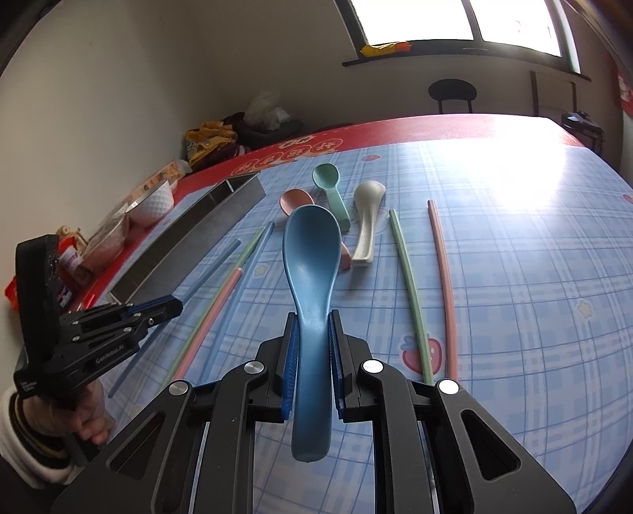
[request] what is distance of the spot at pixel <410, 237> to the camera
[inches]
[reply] 7.9 in.
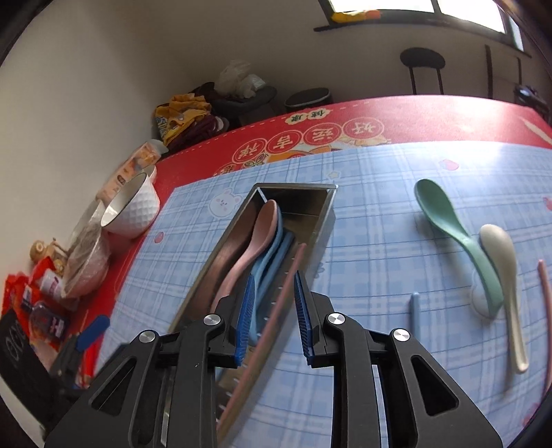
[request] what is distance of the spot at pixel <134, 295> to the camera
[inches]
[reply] 10.6 in.
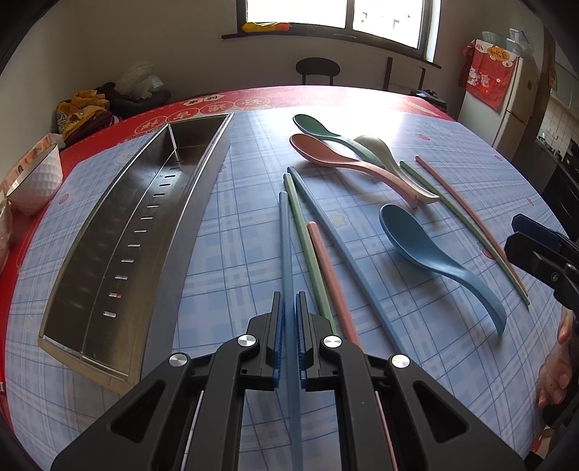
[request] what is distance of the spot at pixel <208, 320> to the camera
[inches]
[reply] 4.8 in.
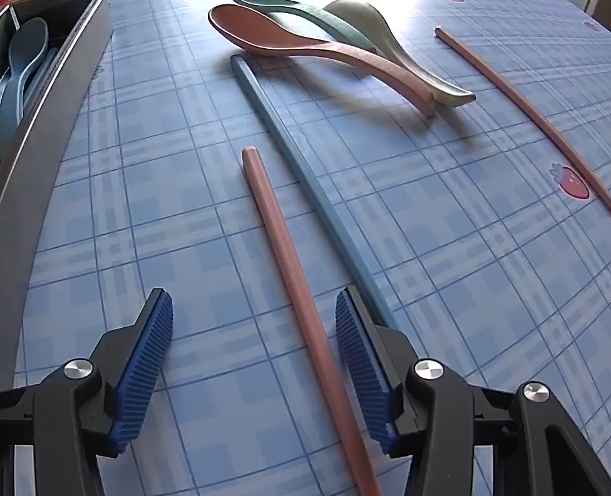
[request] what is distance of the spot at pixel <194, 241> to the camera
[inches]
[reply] 5.6 in.
